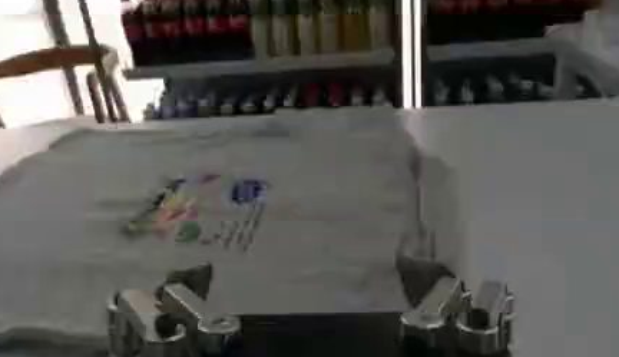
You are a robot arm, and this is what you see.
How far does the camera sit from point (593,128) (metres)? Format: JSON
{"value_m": 0.549}

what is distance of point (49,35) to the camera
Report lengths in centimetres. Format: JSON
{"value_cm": 204.5}

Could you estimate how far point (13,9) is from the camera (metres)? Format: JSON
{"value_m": 2.135}

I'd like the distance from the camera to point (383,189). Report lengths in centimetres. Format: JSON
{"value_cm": 46.5}

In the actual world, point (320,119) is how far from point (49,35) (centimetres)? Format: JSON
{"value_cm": 191.0}

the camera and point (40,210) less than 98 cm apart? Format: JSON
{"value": true}

